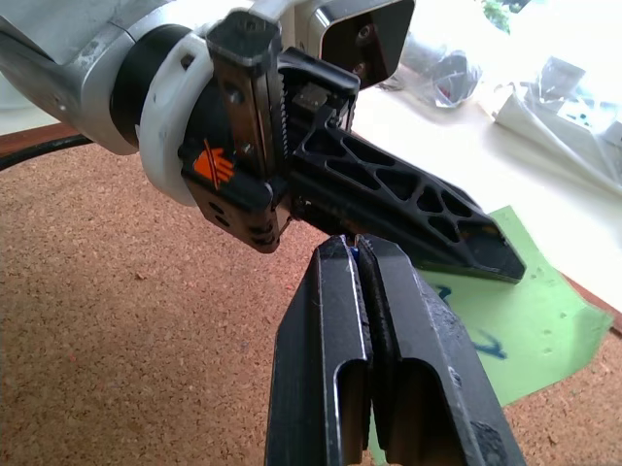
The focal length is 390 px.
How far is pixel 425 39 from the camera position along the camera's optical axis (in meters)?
0.362

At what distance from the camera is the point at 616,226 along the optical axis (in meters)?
0.340

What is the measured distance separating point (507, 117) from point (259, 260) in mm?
365

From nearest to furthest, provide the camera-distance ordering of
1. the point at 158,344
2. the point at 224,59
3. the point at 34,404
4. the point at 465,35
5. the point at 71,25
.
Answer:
the point at 224,59 < the point at 71,25 < the point at 34,404 < the point at 158,344 < the point at 465,35

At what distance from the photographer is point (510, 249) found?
0.380 feet

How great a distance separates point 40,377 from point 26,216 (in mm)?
92

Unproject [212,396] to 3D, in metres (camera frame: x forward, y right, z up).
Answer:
(0.153, -0.038, -0.066)

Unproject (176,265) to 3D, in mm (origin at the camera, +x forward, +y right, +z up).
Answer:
(194, -66, -17)

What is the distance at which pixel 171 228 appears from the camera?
0.210m

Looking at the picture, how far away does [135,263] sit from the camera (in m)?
0.190

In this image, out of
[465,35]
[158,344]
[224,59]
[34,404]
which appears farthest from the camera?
[465,35]

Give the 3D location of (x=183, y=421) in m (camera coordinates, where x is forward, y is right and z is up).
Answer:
(0.144, -0.047, -0.072)

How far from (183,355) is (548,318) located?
0.137 metres

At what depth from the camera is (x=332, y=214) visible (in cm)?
11.8

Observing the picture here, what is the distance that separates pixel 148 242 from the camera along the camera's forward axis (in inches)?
7.90

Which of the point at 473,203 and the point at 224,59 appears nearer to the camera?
the point at 224,59

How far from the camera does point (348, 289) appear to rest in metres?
0.071

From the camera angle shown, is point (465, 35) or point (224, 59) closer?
point (224, 59)

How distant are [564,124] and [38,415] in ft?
1.569

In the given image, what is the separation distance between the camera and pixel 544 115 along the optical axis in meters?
0.401

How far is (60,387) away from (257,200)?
0.363 feet

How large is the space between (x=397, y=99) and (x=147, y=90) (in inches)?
14.46

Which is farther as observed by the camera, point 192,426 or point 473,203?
point 192,426
